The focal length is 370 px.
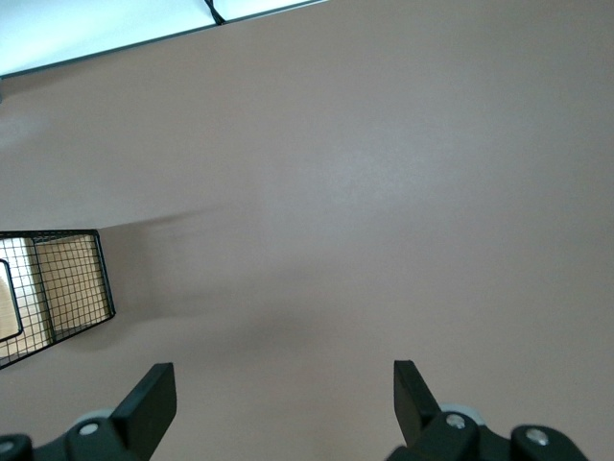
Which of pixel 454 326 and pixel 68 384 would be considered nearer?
pixel 454 326

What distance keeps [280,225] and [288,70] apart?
10.23 inches

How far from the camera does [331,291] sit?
0.63 m

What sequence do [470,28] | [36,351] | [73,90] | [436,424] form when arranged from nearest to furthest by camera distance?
[436,424], [36,351], [470,28], [73,90]

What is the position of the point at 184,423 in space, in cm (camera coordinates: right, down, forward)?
(-22.2, 33.9, 65.5)

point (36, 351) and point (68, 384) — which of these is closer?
point (36, 351)

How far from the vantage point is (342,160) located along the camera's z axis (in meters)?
0.62

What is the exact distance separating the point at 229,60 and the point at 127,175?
266mm

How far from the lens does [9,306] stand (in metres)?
0.46

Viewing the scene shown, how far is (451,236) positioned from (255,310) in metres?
0.35

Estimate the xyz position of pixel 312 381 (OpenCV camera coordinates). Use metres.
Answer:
(0.005, 0.259, 0.640)

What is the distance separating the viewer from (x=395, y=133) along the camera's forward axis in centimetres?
61.6

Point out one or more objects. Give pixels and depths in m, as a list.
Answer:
- basket [58,289]: 0.536 m

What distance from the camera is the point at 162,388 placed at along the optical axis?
0.14 meters

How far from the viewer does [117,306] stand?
2.143ft

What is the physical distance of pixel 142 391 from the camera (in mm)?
124

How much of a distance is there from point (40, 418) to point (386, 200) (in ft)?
2.40

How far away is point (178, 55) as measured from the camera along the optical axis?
0.63 meters
